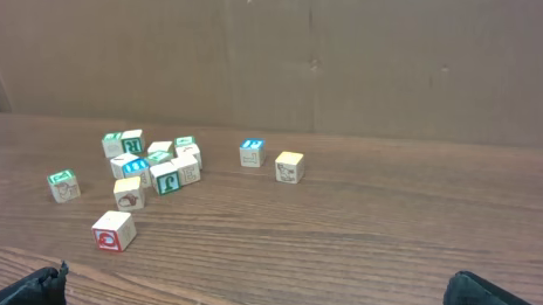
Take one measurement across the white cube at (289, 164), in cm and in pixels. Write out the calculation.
Physical size ≈ 4.0 cm
Endpoints: (289, 152), (289, 182)
Size in the image = 182 − 152 = 30 px
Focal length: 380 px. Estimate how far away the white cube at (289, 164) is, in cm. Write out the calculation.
Distance = focal length × physical size ÷ size in the image = 380 × 4.0 ÷ 30 = 50.7 cm
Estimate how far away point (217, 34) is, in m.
0.640
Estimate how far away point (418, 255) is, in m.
0.363
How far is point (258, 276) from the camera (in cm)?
35.5
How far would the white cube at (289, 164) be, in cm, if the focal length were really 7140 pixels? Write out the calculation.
Distance = focal length × physical size ÷ size in the image = 7140 × 4.0 ÷ 30 = 952.0 cm
